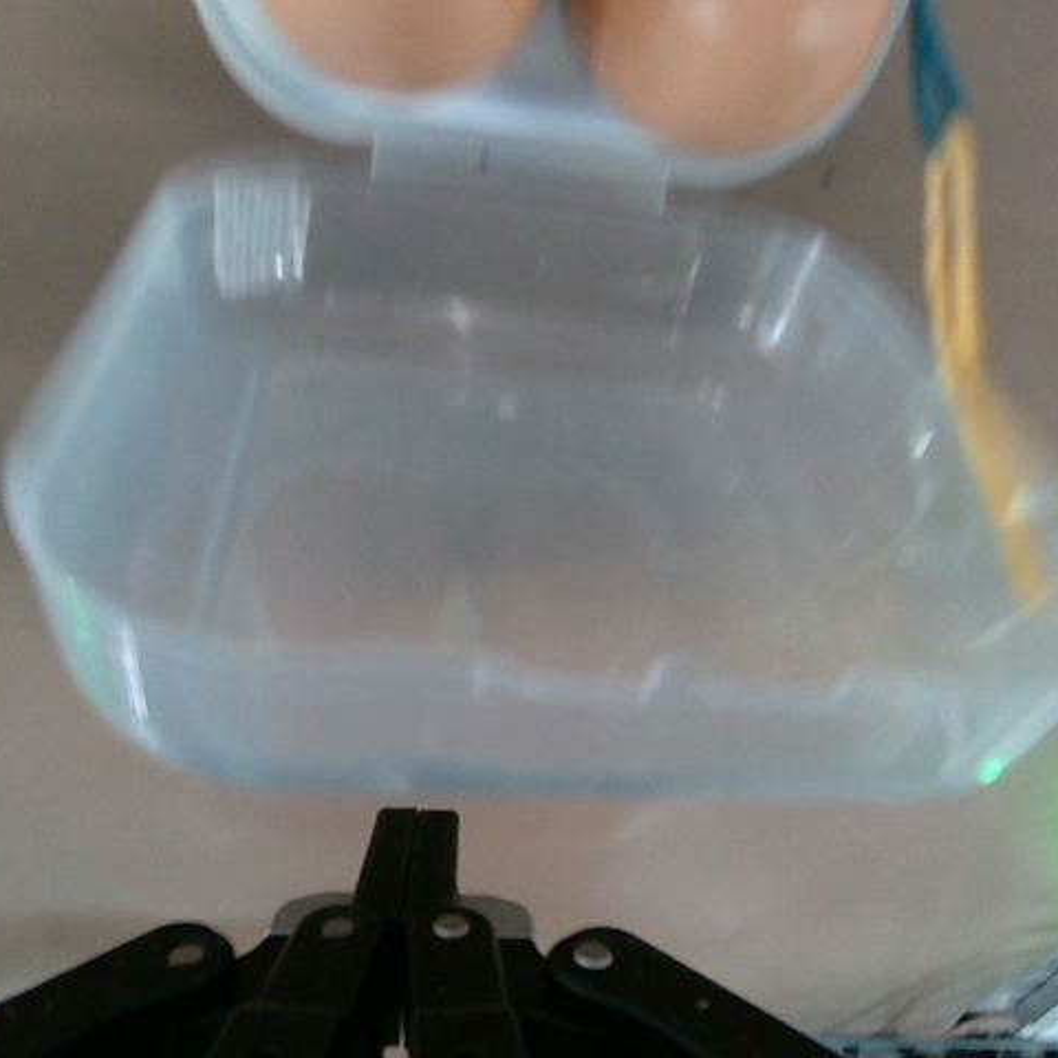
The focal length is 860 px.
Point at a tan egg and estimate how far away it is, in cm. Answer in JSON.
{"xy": [713, 76], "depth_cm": 12.0}
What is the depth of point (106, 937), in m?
0.435
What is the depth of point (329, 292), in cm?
19.4
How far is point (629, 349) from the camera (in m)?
0.211
